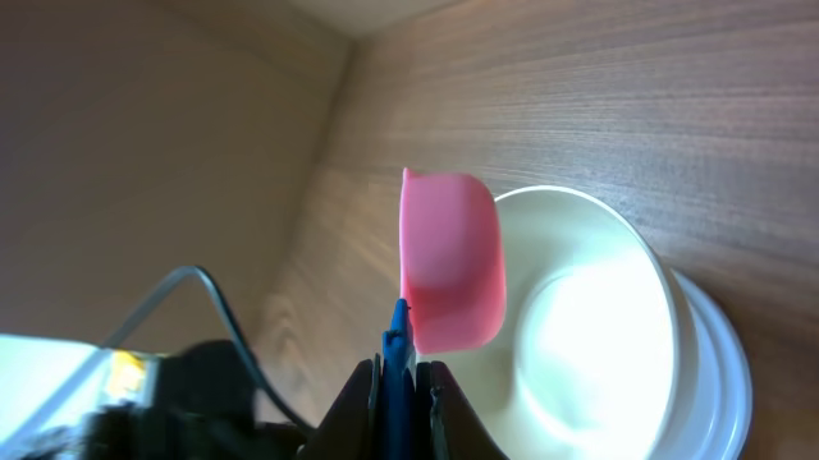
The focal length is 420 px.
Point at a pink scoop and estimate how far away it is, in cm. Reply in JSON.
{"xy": [453, 283], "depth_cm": 13.2}
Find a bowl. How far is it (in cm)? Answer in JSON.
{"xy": [579, 382], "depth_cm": 24.9}
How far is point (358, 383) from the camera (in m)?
0.078
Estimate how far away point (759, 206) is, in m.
0.231
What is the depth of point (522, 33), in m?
0.434
